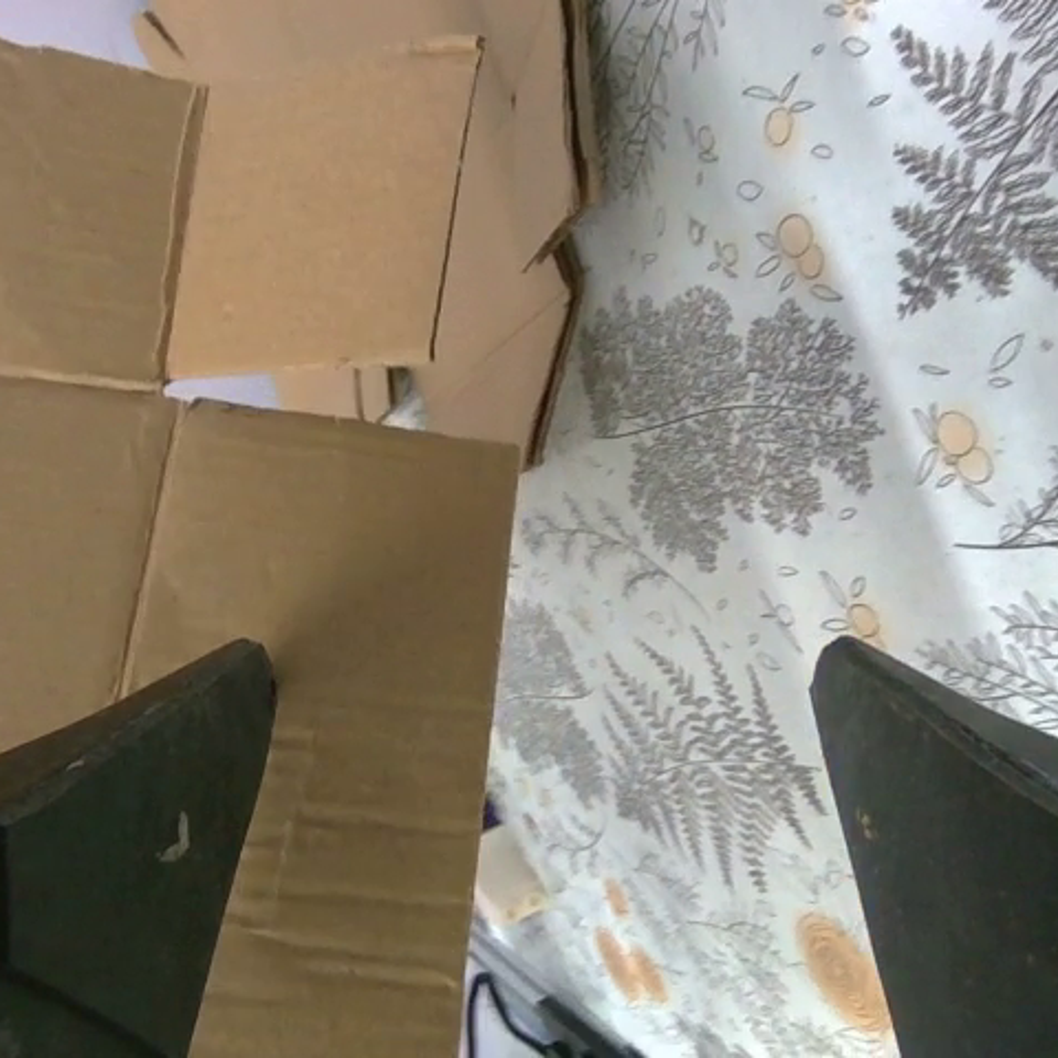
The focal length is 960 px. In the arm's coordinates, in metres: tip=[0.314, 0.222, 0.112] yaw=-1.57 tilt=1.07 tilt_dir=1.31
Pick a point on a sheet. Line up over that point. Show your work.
Sheet: at (1017, 413)
Going straight down, the gripper lands at: (1004, 472)
Gap right in the image ≈ -0.001 m
Gap up in the image ≈ 0.013 m
Image right, in the arm's axes = (cos(yaw), sin(yaw)) = (cos(-1.57), sin(-1.57)) = (0.001, -1.000)
Image up, in the arm's axes = (-sin(yaw), cos(yaw)) = (1.000, 0.001)
Move = gap right × image right + gap up × image up = -0.001 × (0.001, -1.000) + 0.013 × (1.000, 0.001) = (0.013, 0.001) m
New position = tip + move = (0.314, 0.222) + (0.013, 0.001) = (0.327, 0.223) m
Length of the move = √(0.013² + 0.001²) = 0.013 m
Lined up before the move (within 0.02 m)? 0.013 < 0.02, so yes
